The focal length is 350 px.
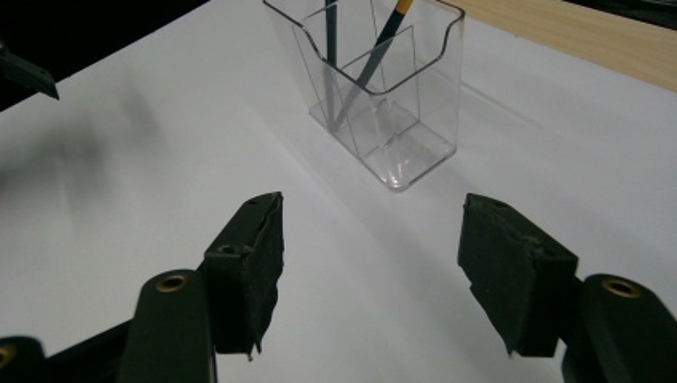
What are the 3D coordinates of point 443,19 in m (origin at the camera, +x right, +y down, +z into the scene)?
(0.057, -0.094, 0.189)

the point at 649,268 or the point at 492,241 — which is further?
the point at 649,268

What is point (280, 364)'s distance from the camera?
0.640ft

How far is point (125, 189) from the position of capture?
319 mm

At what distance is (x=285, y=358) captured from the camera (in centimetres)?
19.6

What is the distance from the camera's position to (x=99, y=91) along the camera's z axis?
43.3 centimetres

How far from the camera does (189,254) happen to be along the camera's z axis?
0.256 metres

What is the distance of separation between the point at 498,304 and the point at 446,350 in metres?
0.114

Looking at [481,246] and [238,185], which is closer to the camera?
[481,246]

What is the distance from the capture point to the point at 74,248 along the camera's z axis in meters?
0.291

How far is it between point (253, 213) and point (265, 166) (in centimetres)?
20.8

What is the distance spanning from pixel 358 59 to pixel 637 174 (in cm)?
18.2

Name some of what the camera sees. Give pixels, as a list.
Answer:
- clear plastic holder [384, 88]

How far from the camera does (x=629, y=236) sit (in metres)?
0.188

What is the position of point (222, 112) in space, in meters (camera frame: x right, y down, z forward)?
(-0.117, -0.080, 0.351)

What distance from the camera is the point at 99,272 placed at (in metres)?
0.268

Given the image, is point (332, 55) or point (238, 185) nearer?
point (332, 55)

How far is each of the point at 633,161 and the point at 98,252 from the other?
390 mm
